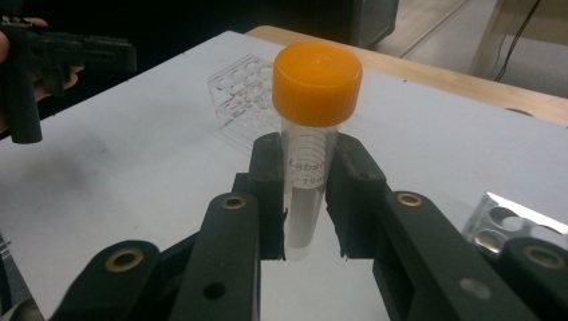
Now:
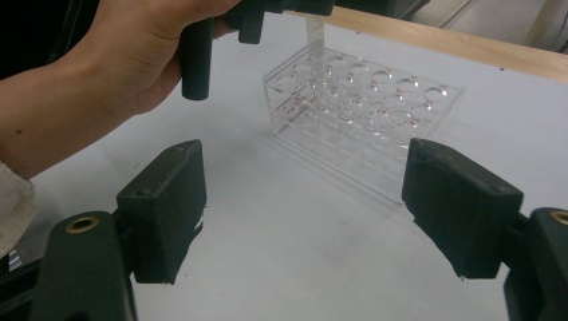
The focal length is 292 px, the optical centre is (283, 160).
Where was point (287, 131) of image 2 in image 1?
[232, 125]
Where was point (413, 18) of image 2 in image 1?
[377, 46]
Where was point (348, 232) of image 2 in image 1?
hidden
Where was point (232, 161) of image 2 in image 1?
[184, 147]
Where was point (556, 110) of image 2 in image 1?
[437, 111]
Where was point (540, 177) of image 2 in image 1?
[416, 156]
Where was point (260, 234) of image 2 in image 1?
[200, 199]
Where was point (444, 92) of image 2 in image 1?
hidden
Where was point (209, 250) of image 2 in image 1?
[157, 211]
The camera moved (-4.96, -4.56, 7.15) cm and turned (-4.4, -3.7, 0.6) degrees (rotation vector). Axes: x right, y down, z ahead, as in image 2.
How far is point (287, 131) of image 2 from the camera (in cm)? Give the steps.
Match in image 1: (232, 125)
Lens distortion: small
Corrected for the turn = (232, 125) rotated by (4.4, 3.7, -0.6) degrees = (250, 103)
Parallax in x = 250 − 287 = -37 px
Pixels from centre = 250 − 283 = -33 px
Depth = (focal length × move right − pixels from centre × move ahead) ÷ parallax = (292 × (-4.96) − (-33) × 7.15) ÷ (-37) = (-1448.32 − (-235.95)) ÷ (-37) = -1212.37 ÷ (-37) = 32.8 cm
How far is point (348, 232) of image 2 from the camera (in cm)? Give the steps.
Match in image 1: hidden, so can't triangulate
Depth ≈ 24.1 cm
